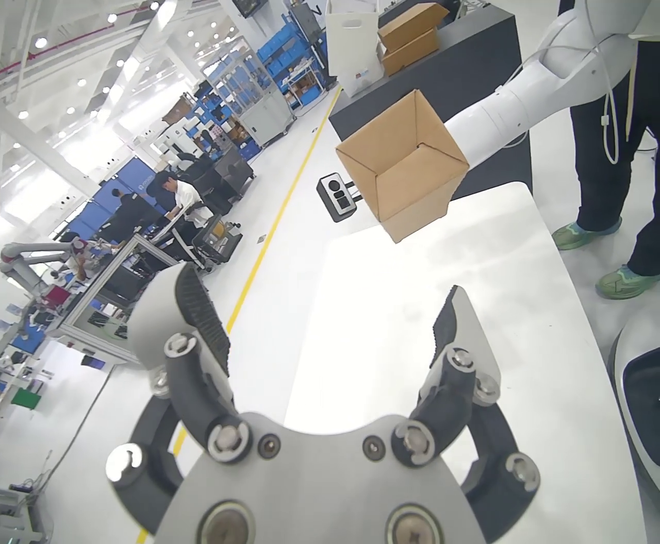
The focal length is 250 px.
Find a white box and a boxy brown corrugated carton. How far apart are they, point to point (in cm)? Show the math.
White box: at (351, 21), depth ~ 87.5 cm
Boxy brown corrugated carton: at (406, 165), depth ~ 21.1 cm
Offset in the image plane ~ 86.7 cm
Depth offset = 87.5 - 21.1 = 66.4 cm
Straight-line distance = sqrt(offset in the image plane**2 + depth offset**2) = sqrt(86.7**2 + 66.4**2) = 109.2 cm
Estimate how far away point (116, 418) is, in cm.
234.6
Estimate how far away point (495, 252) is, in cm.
53.1
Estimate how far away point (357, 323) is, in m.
0.630
